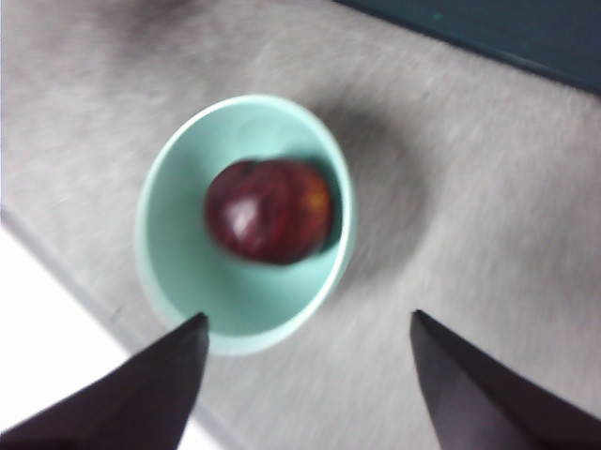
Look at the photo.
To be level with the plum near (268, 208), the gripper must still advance 80 millimetres.
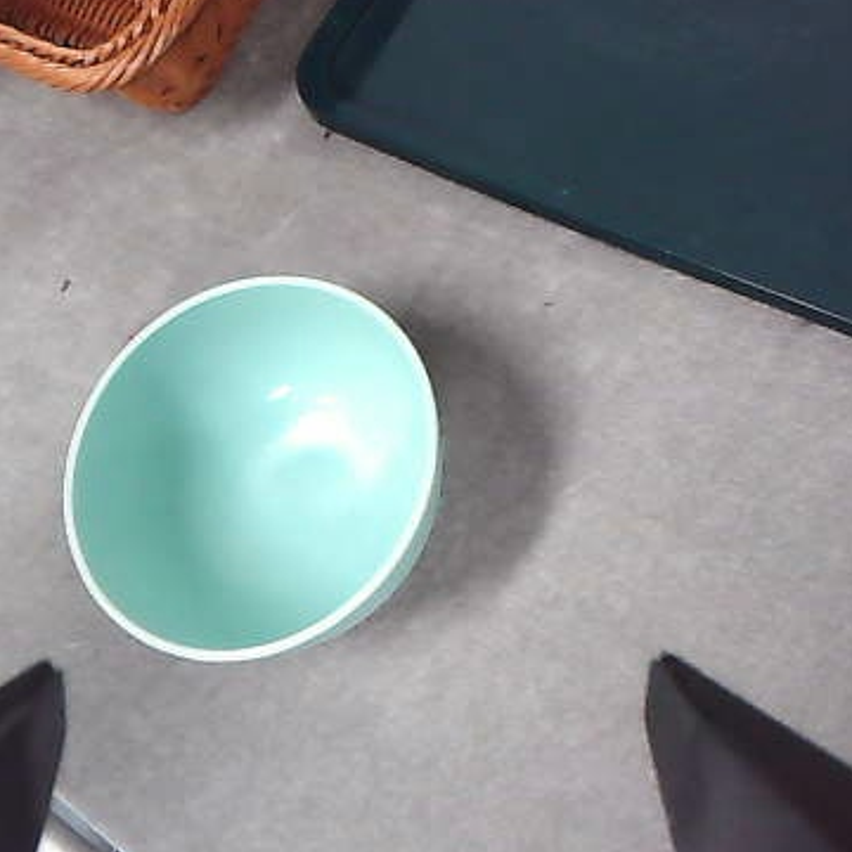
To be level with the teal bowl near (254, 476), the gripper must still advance 231 millimetres.
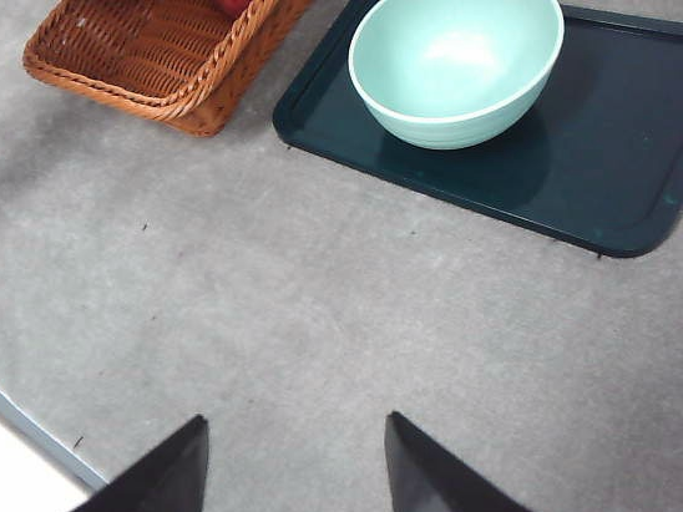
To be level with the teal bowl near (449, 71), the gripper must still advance 308 millimetres.
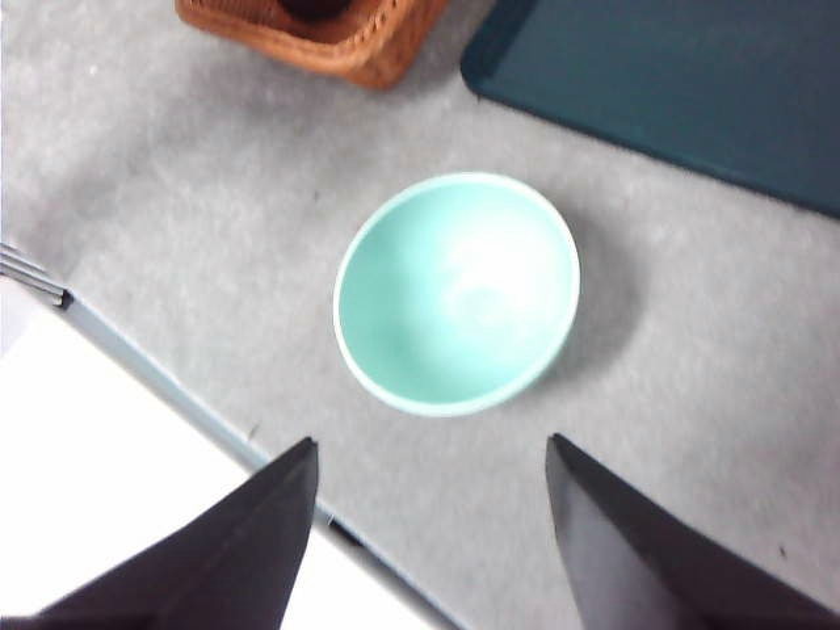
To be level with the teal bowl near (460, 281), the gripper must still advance 213 millimetres.
